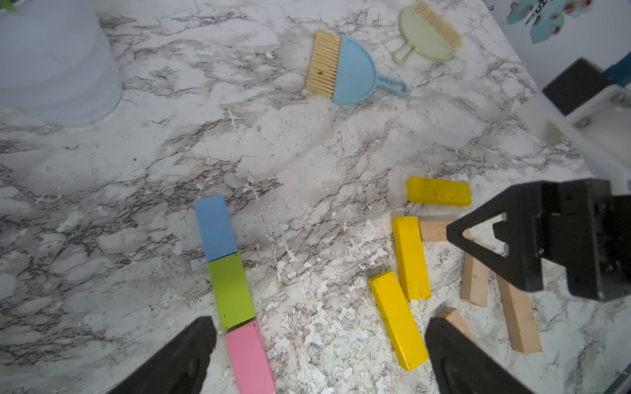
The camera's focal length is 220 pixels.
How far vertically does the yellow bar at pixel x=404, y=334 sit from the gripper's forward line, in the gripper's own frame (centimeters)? 13.8 centimetres down
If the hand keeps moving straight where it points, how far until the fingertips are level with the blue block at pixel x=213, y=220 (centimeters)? approx. 13.0 centimetres
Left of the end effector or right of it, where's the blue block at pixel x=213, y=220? left
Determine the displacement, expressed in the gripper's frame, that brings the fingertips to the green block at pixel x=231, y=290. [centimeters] 8.4 centimetres left, 8.0 centimetres down, 9.1 centimetres forward
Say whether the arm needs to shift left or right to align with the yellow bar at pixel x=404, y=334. right
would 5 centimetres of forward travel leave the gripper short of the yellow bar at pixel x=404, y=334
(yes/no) yes
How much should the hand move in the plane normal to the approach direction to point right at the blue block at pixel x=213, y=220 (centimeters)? 10.6 centimetres left, 3.0 centimetres down
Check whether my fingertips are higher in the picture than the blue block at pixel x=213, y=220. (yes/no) no
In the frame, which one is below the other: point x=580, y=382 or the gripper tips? point x=580, y=382
